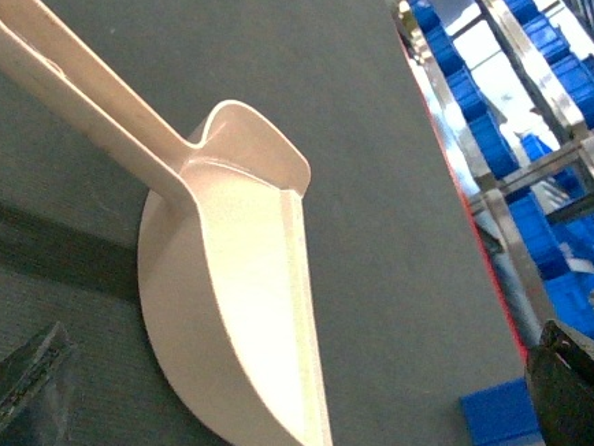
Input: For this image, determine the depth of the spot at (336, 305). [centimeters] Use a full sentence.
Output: Relative to the camera, the spot at (336, 305) sits at a depth of 45.3 centimeters.
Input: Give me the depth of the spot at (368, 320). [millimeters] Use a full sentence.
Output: The distance between the lens and the spot at (368, 320) is 482 millimeters.
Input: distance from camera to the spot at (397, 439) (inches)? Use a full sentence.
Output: From where the picture was taken, the spot at (397, 439) is about 16.8 inches away.
